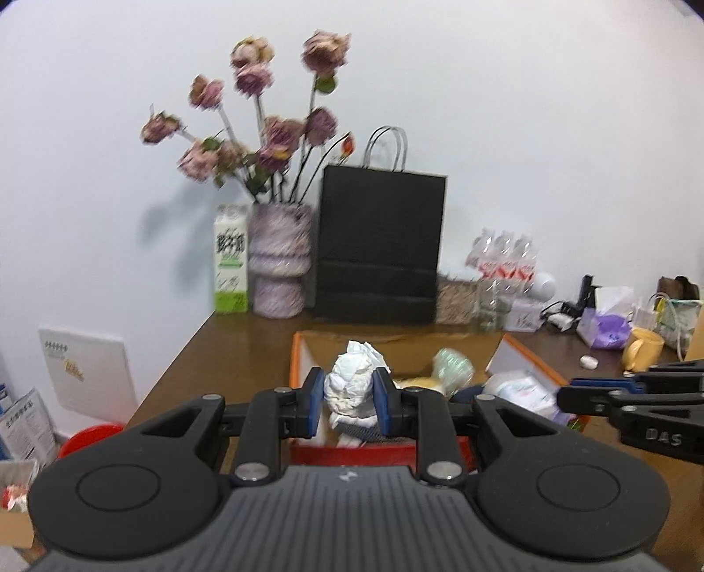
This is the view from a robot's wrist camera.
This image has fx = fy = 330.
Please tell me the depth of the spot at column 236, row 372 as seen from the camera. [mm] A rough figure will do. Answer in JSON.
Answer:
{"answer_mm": 468}
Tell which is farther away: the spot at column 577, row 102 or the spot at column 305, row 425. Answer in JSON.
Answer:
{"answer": "spot at column 577, row 102"}
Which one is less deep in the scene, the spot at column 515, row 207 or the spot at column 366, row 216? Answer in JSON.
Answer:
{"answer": "spot at column 366, row 216"}
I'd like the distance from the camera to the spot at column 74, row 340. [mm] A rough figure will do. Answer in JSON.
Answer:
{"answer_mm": 783}
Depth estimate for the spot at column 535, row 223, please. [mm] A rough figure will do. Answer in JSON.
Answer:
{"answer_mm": 783}
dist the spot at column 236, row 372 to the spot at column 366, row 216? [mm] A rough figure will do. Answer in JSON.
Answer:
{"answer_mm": 390}
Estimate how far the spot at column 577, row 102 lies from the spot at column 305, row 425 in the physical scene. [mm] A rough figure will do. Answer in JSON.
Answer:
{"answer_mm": 1101}
